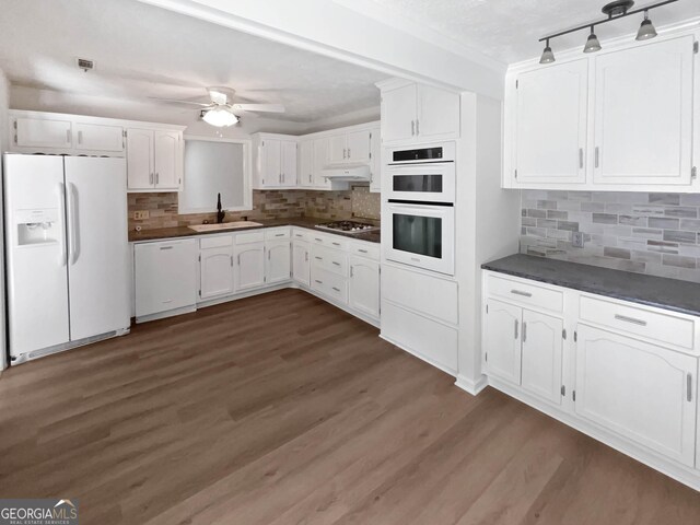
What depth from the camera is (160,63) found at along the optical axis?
3.04 meters

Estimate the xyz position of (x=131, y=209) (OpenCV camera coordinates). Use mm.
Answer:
(-2660, -647, 4602)

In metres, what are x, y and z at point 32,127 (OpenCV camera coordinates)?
(-3.10, -1.32, 3.68)

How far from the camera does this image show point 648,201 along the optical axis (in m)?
2.53

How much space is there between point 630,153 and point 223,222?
470 cm

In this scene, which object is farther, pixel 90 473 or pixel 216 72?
pixel 216 72

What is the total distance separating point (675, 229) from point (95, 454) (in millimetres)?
3823

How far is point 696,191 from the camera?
6.86ft

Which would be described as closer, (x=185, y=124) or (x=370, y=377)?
(x=370, y=377)

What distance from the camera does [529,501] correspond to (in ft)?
6.15

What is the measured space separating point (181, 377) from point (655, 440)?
10.6ft

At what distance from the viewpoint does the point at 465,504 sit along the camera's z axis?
186 cm

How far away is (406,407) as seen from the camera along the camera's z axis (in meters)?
2.67

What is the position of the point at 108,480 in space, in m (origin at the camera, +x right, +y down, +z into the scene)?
(-1.28, 1.16, 2.00)

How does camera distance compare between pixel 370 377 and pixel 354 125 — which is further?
pixel 354 125

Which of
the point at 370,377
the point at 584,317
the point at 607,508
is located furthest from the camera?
the point at 370,377

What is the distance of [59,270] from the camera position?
3393 mm

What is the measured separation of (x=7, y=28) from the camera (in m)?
2.47

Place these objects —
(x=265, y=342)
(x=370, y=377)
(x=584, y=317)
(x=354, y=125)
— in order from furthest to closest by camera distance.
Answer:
(x=354, y=125) → (x=265, y=342) → (x=370, y=377) → (x=584, y=317)

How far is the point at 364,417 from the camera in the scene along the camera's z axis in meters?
2.56

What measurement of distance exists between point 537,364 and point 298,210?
15.0 ft

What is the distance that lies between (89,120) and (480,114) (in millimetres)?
3909

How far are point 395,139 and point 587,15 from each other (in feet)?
5.11
